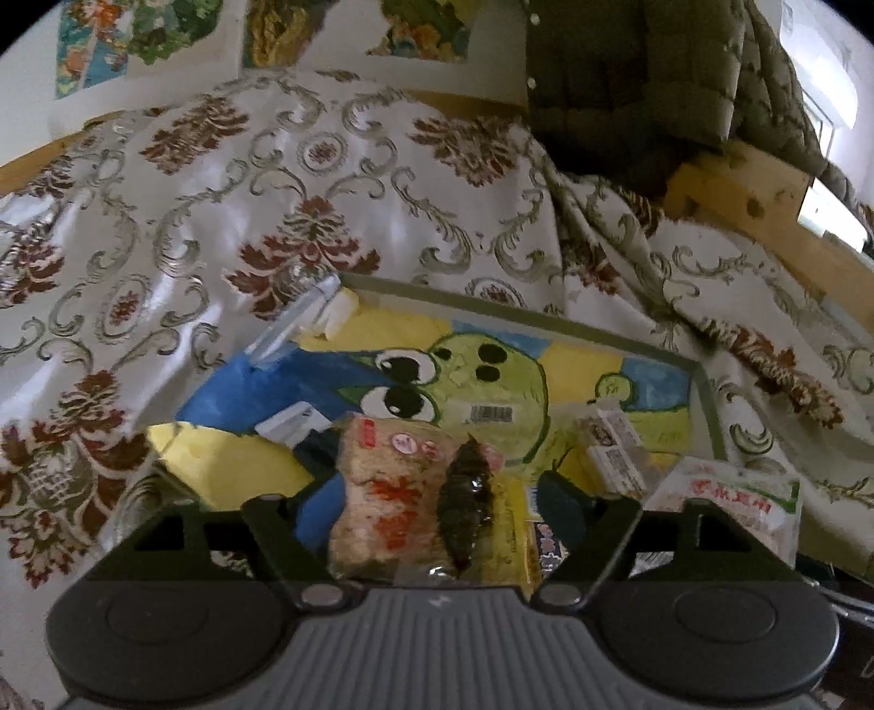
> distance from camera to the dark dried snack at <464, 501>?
about 18.8cm
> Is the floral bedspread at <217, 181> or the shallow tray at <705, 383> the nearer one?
the shallow tray
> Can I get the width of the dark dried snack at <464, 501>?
about 2.7cm
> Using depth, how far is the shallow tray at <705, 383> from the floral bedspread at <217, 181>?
about 55.0cm
